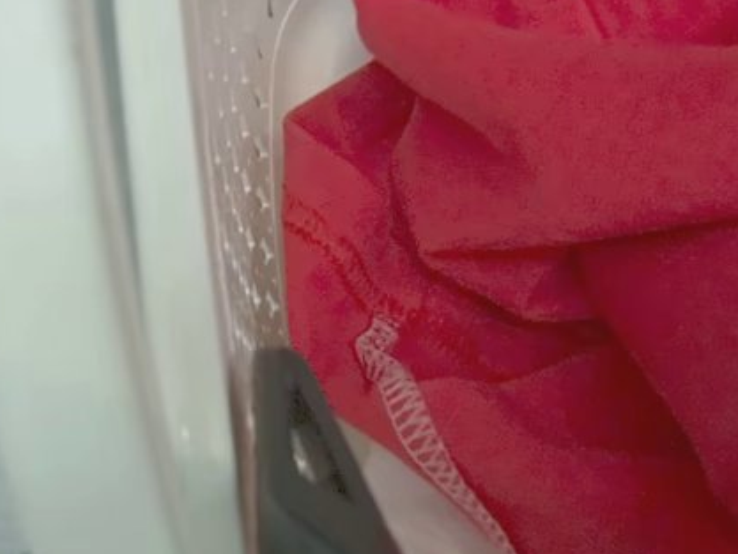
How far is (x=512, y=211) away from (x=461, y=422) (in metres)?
0.04

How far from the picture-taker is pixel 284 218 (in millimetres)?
161

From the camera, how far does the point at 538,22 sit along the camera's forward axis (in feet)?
0.53

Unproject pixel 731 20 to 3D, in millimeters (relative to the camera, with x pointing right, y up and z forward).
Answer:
(60, 43, 163)

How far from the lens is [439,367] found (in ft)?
0.52

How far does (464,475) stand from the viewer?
0.14 metres

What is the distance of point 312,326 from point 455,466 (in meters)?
0.04

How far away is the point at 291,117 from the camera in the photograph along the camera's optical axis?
0.555ft

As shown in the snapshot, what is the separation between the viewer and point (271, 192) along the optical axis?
16.4 cm

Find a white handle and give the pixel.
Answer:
[7,200]

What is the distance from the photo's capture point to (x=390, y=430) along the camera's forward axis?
15.0cm

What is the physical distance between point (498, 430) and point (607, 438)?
1.7 cm

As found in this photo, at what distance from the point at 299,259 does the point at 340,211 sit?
0.038ft

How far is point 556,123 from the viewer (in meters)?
0.14

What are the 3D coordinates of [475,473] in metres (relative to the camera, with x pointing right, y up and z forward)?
(0.017, -0.032, 0.144)
